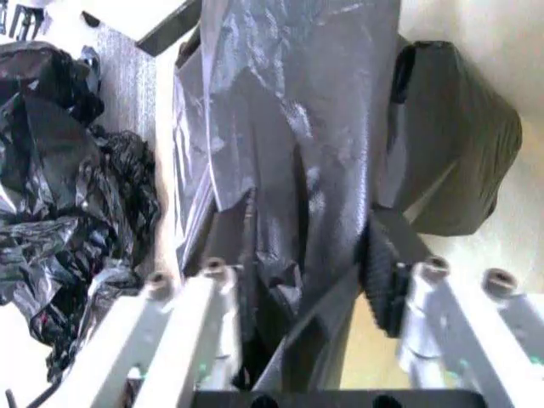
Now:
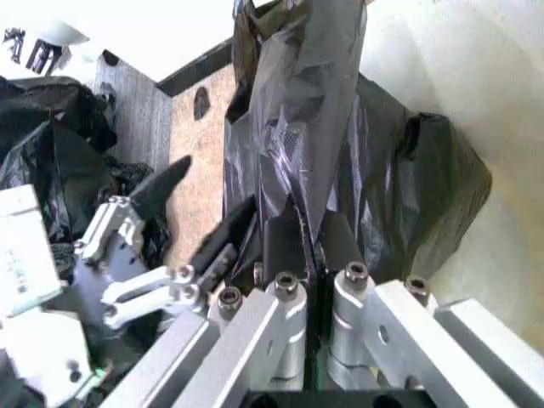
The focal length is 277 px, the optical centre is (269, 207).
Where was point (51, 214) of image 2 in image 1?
[33, 191]
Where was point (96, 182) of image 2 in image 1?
[77, 155]
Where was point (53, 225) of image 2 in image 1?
[36, 203]
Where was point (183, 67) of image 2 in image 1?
[162, 21]
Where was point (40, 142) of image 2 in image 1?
[12, 115]
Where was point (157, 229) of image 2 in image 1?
[146, 201]
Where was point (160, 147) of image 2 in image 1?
[146, 112]
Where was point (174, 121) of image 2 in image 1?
[159, 83]
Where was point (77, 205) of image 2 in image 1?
[59, 180]
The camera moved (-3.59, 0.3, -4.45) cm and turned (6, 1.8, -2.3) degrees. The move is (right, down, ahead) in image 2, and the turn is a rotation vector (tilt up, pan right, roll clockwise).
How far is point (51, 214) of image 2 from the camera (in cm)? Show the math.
In image 1: (33, 191)
Lens distortion: small
Without the rotation = (33, 191) rotated by (-6, -1.8, 2.3) degrees = (18, 210)
Parallax in x = 18 - 51 = -33 px
Pixels from centre = 18 - 269 = -251 px
Depth = (focal length * move right - pixels from centre * move ahead) / parallax = (277 * (-3.59) - (-251) * (-4.45)) / (-33) = (-994.43 - 1116.95) / (-33) = -2111.38 / (-33) = 64.0 cm
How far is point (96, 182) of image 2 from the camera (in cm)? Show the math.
In image 1: (77, 155)
Lens distortion: small, but non-square pixels can throw off triangulation
Depth ~ 67.7 cm
